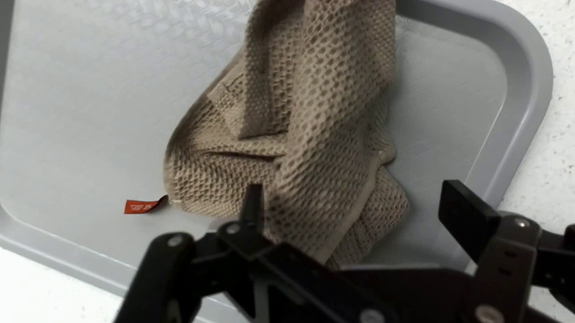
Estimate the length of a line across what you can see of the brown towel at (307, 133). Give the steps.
Actual size ~ 15.4 cm
Opposite edges: (173, 133), (388, 133)
Apparent size = 388 - 173 = 215 px
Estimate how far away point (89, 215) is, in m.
0.290
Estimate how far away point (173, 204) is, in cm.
26.2
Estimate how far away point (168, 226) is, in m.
0.281
